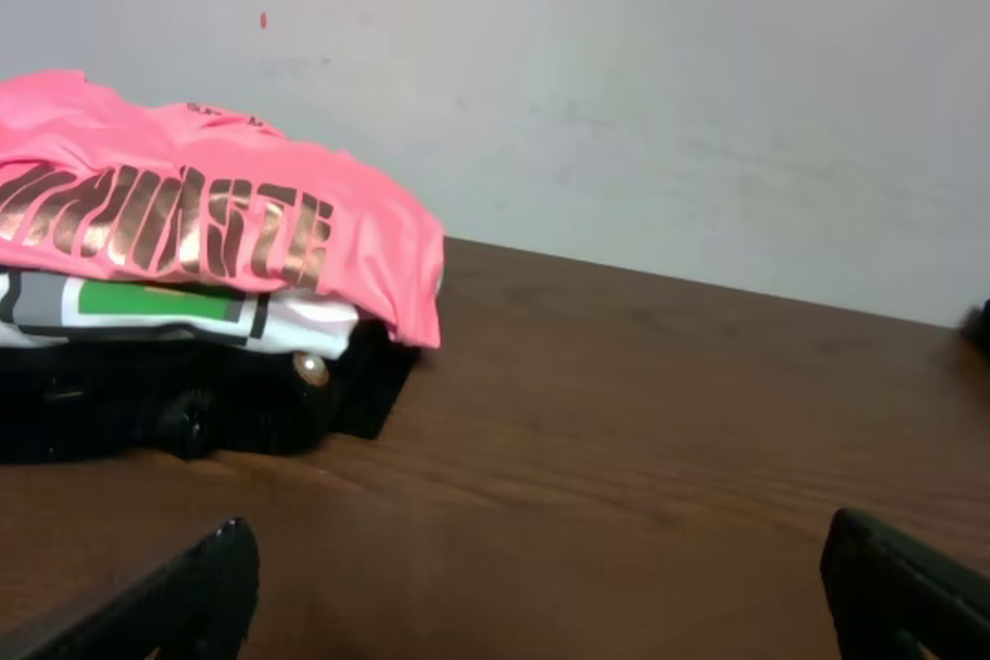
The pink cloth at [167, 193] sits 29 cm from the gripper's fingertips.
The gap from the gripper tips to the white garment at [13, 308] is around 29 cm.
